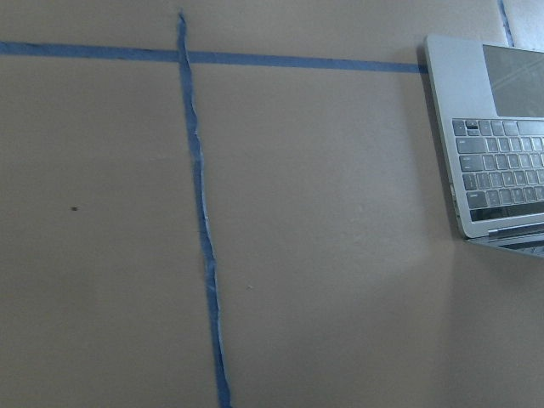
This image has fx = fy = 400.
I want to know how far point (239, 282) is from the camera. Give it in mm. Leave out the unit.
295
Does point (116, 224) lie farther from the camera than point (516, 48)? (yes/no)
no
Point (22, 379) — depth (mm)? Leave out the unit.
233
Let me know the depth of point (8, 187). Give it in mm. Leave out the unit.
248
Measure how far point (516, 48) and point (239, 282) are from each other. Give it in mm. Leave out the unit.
432
